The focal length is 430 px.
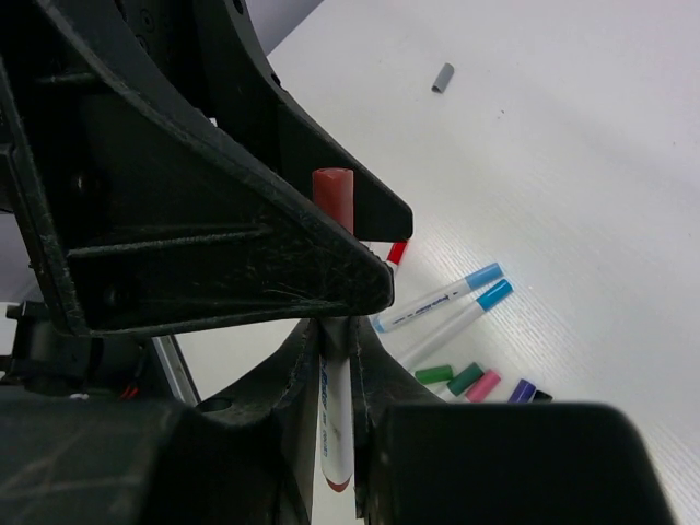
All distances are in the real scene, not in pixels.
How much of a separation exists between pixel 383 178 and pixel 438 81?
0.12 metres

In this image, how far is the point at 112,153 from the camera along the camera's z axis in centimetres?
10.4

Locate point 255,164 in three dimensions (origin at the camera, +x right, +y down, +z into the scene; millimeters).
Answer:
(-24, -25, 107)

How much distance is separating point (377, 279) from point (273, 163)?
8.2 centimetres

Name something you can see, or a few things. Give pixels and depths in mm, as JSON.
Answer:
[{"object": "loose grey cap", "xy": [443, 77], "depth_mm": 454}]

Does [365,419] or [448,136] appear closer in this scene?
[365,419]

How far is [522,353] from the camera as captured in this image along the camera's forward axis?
34.2 centimetres

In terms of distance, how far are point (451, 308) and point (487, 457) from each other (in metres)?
0.35

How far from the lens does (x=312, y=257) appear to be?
0.11 metres

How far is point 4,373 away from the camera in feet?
1.22

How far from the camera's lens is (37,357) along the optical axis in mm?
381

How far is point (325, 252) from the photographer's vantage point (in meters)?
0.11

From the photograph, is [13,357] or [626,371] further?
[13,357]

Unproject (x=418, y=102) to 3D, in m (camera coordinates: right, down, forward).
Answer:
(0.071, -0.175, 0.462)

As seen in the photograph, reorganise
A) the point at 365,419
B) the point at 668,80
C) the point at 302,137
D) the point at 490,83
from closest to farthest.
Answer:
1. the point at 365,419
2. the point at 302,137
3. the point at 668,80
4. the point at 490,83

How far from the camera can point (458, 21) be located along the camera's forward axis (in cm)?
47.4

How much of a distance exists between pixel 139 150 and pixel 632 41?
45.0 centimetres

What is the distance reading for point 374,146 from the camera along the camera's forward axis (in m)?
0.47
